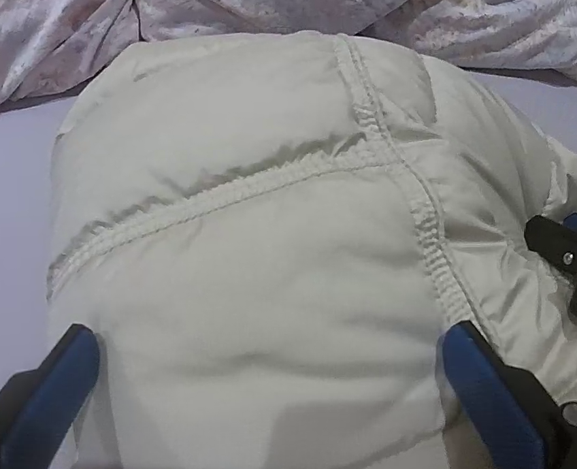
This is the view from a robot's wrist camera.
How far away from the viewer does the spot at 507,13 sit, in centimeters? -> 34.7 centimeters from the camera.
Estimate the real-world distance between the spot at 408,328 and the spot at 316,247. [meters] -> Best guess: 0.034 meters.
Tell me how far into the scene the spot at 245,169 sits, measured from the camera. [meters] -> The spot at 245,169 sits about 0.125 meters away.
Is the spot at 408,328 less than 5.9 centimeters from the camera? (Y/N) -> N
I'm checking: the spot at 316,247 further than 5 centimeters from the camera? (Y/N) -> Y
